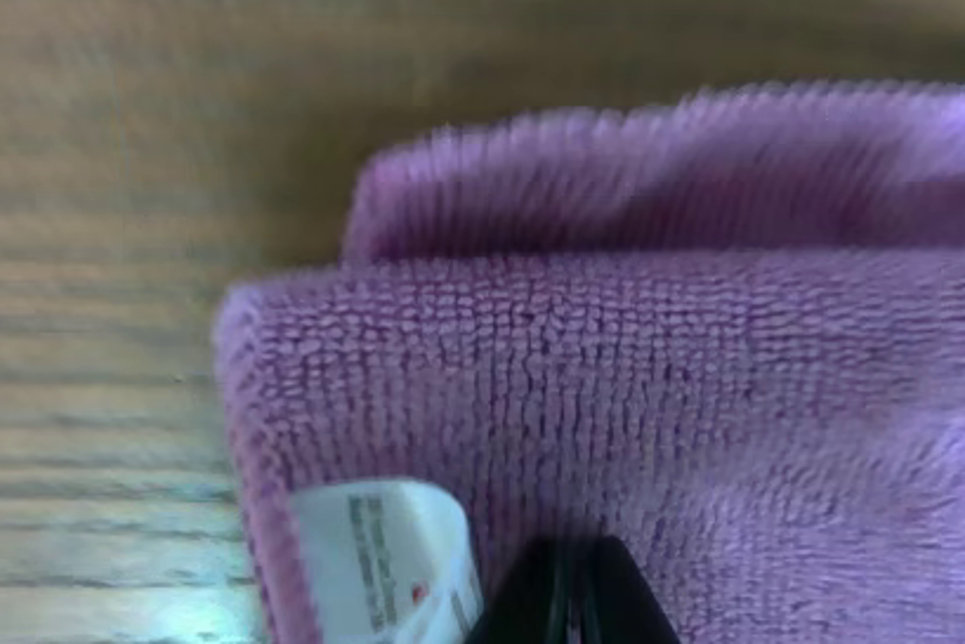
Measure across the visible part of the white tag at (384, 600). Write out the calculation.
Physical size: about 1.8 cm
Edge pixels: (319, 614), (478, 580)
Size in the image = sqrt((478 - 319)^2 + (614 - 580)^2) = 163 px
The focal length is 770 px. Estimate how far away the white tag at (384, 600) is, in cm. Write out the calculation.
Distance from the camera = focal length * physical size / size in the image = 770 * 1.8 / 163 = 8.5 cm
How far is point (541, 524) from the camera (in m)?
0.09
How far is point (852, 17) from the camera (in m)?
0.10
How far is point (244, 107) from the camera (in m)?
0.10
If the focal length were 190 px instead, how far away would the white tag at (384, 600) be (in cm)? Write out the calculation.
Distance from the camera = focal length * physical size / size in the image = 190 * 1.8 / 163 = 2.1 cm
